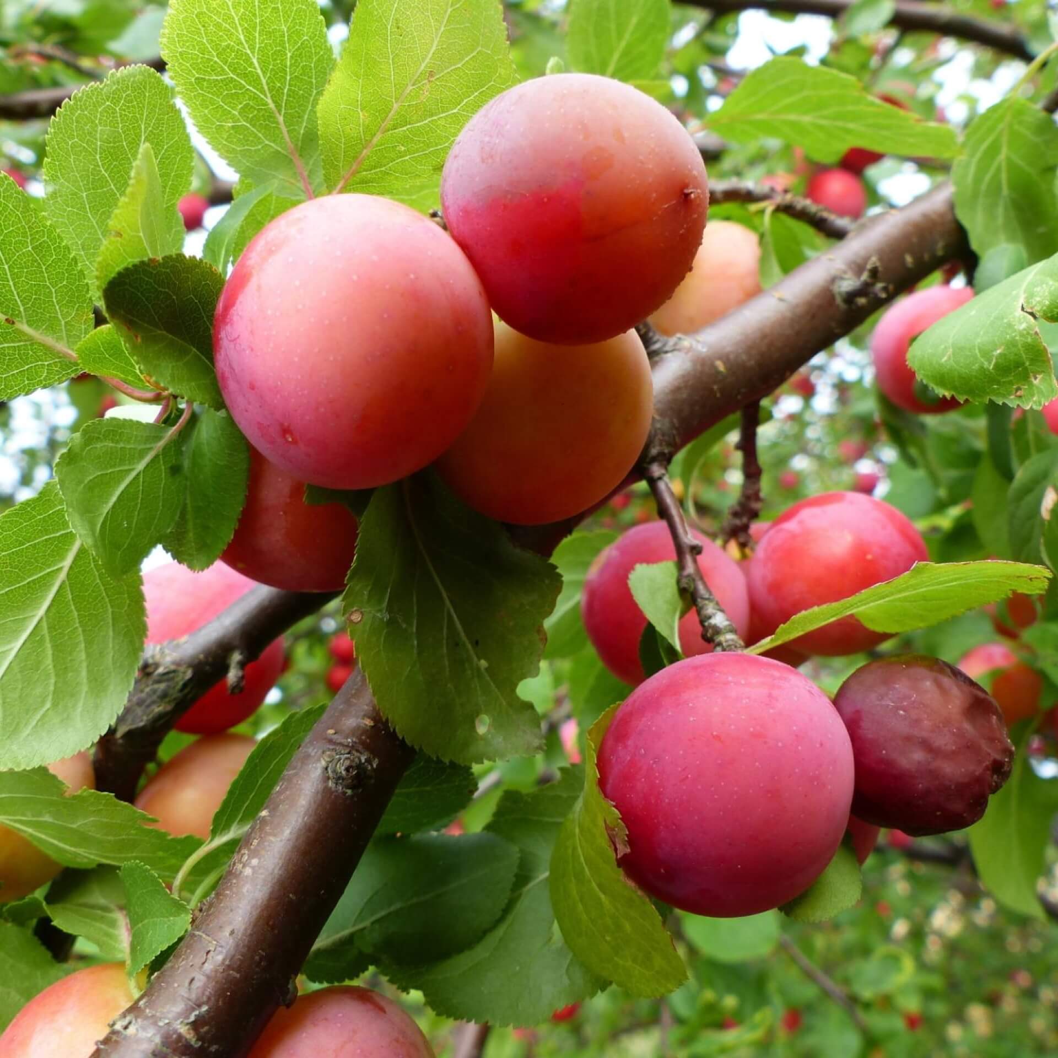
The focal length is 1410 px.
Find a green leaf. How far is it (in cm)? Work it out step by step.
Location: (448, 622)
Edges: (408, 480), (486, 757)
Span in the image = sqrt((486 - 408)^2 + (757 - 480)^2) = 288 px
Physical span ≈ 3.4 cm
Distance = focal length * physical span / span in the image = 1410 * 3.4 / 288 = 16.6 cm
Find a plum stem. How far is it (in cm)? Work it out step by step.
Location: (690, 563)
Edges: (649, 463), (726, 649)
Span in the image = sqrt((726 - 649)^2 + (649 - 463)^2) = 201 px
Physical span ≈ 2.6 cm
Distance = focal length * physical span / span in the image = 1410 * 2.6 / 201 = 18.2 cm
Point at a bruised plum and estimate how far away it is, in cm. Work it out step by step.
Location: (923, 744)
Edges: (880, 661), (965, 826)
Span in the image = sqrt((965 - 880)^2 + (826 - 661)^2) = 186 px
Physical span ≈ 2.2 cm
Distance = focal length * physical span / span in the image = 1410 * 2.2 / 186 = 16.7 cm
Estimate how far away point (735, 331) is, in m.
0.216
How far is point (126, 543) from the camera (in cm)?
16.0
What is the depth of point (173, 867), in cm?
18.2
